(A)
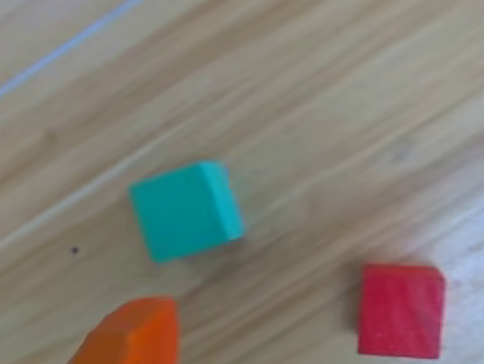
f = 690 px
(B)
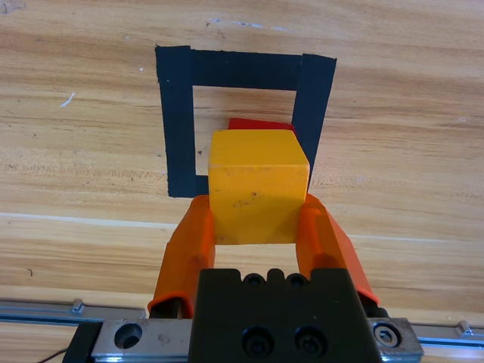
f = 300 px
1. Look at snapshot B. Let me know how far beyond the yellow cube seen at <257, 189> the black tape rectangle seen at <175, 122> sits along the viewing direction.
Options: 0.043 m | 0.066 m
0.066 m
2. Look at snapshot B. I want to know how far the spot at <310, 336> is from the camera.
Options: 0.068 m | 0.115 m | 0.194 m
0.068 m
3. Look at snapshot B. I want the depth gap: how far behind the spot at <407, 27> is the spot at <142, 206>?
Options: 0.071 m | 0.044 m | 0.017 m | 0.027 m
0.071 m
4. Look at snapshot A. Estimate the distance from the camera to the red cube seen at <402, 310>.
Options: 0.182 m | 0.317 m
0.317 m
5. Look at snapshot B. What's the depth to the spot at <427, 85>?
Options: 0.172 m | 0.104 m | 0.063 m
0.172 m
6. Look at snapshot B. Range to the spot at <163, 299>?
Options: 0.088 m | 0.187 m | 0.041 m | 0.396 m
0.088 m
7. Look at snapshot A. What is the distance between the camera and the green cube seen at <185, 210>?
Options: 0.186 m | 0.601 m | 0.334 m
0.334 m
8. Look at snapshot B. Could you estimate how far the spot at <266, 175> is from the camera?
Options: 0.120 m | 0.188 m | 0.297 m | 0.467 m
0.120 m
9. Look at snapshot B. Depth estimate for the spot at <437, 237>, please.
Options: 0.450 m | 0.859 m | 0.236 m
0.236 m
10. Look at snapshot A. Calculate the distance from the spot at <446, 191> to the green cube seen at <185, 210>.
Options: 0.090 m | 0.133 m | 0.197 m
0.133 m
